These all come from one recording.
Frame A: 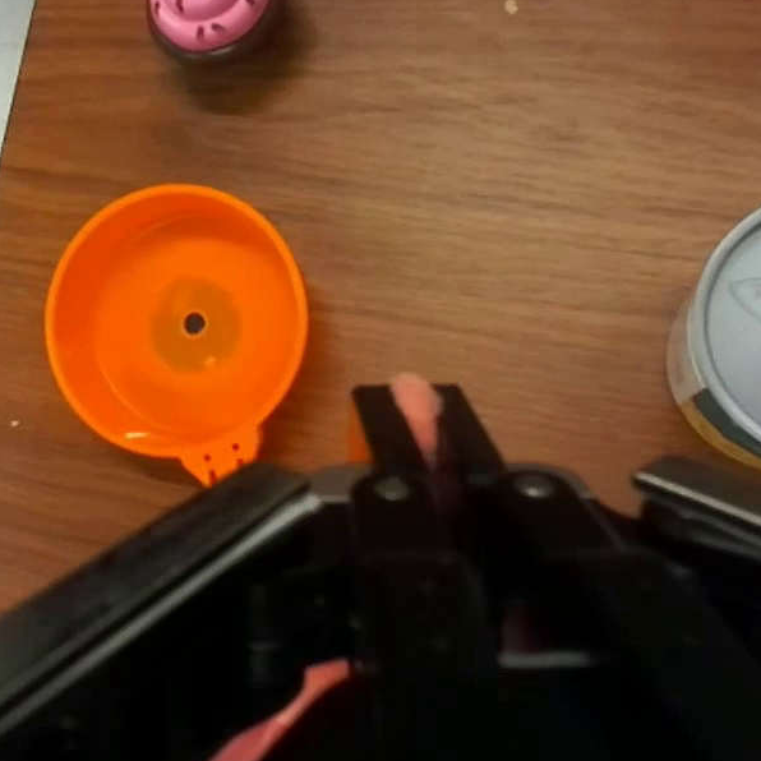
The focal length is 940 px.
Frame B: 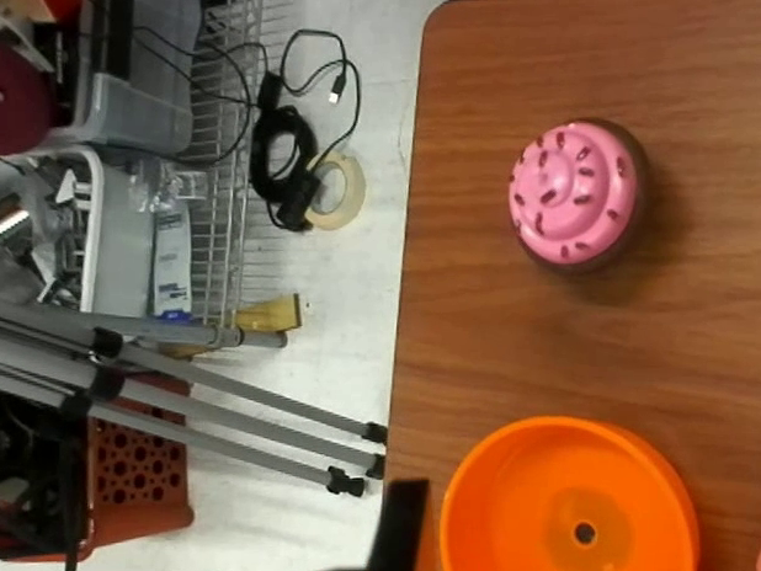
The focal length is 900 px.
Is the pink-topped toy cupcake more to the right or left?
right
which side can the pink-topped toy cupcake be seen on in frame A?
left
